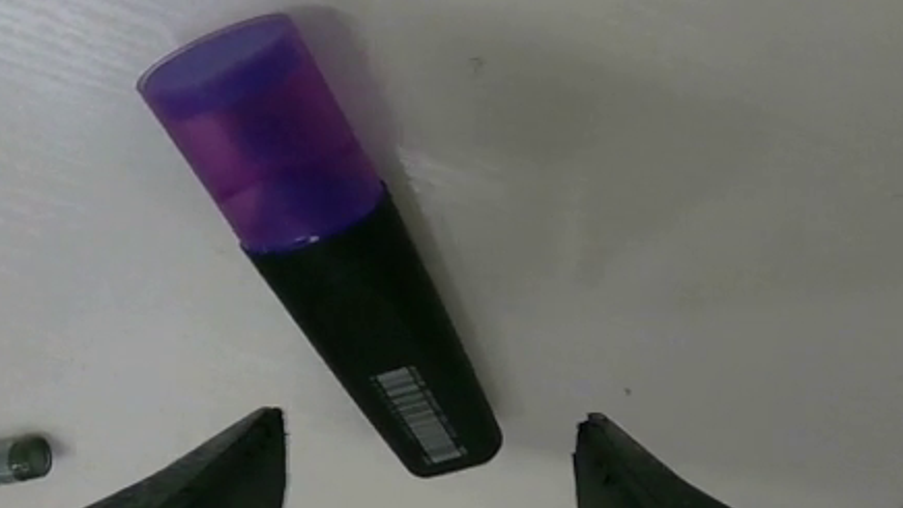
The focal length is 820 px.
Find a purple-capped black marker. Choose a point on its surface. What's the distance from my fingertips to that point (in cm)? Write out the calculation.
Where the fingertips would meet: pixel (427, 428), depth ≈ 14.9 cm
Purple-capped black marker: pixel (241, 100), depth ≈ 12.0 cm
Ahead = object depth - fingertip depth = 12.0 - 14.9 = -2.9 cm
Right of the fingertips ≈ -2.6 cm
Down from the fingertips ≈ -5.2 cm
Total distance = √(ahead² + right² + down²) = √((-2.9)² + (-2.6)² + (-5.2)²) = 6.5 cm
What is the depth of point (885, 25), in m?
0.13
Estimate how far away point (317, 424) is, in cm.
18.7
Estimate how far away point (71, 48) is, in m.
0.13
